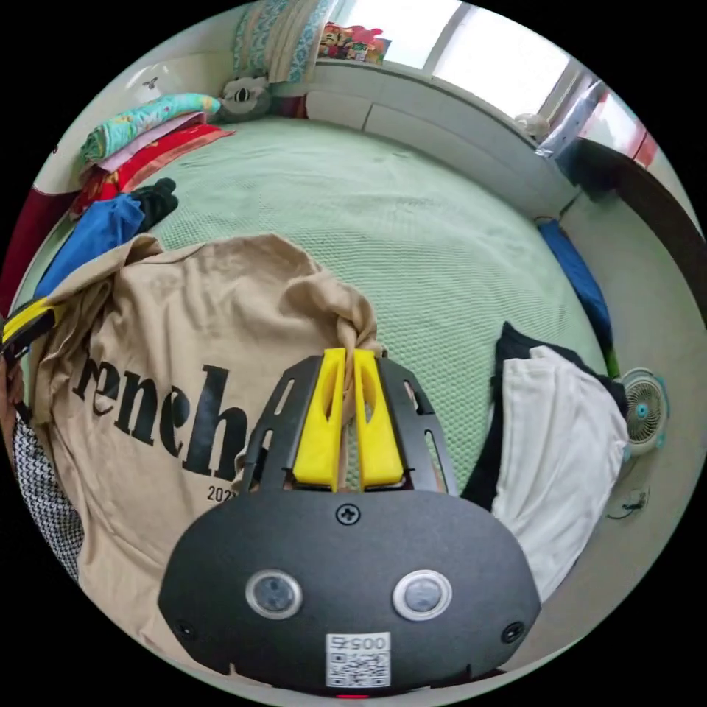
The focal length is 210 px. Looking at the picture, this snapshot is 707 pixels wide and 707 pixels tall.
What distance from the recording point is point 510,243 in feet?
1.710

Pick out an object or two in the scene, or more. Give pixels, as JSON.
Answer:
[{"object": "brown t-shirt", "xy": [169, 346]}]

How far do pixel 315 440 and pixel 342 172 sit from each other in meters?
0.618

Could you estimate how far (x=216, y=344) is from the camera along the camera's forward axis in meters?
0.187

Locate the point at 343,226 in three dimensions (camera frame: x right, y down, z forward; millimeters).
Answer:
(-22, -217, 303)

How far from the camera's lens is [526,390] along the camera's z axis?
7.38 inches

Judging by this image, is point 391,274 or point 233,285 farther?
point 391,274

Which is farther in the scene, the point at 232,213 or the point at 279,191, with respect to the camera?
the point at 279,191

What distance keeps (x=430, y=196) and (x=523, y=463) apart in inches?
26.51

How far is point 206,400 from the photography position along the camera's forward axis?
0.167m

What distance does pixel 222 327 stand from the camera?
0.636 feet

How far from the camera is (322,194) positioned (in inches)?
13.30

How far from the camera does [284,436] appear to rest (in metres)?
0.070

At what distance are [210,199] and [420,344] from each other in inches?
18.44

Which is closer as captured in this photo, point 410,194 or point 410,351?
point 410,351

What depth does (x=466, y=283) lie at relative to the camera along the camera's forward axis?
0.320 metres

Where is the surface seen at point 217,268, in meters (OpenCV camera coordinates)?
(-0.176, -0.113, 0.213)

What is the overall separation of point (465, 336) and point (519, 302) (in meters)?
0.238
